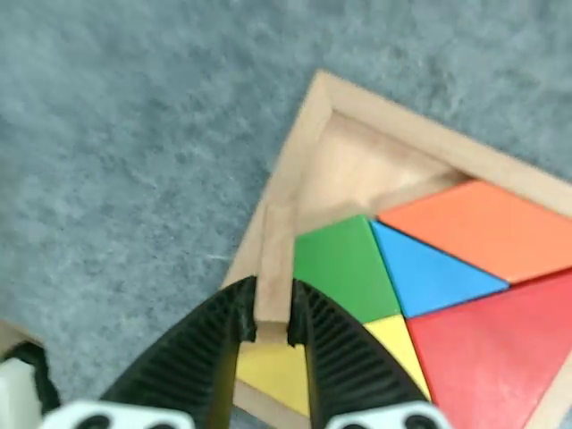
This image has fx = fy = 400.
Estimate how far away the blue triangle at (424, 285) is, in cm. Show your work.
True size: about 2.4 cm
Edges: (410, 317), (441, 251)
Size in the image = sqrt((441 - 410)^2 + (317 - 251)^2) = 73 px
Distance from the camera = focal length * true size / size in the image = 400 * 2.4 / 73 = 13.2 cm
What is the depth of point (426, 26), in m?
0.135
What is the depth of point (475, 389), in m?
0.132
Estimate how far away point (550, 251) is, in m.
0.126
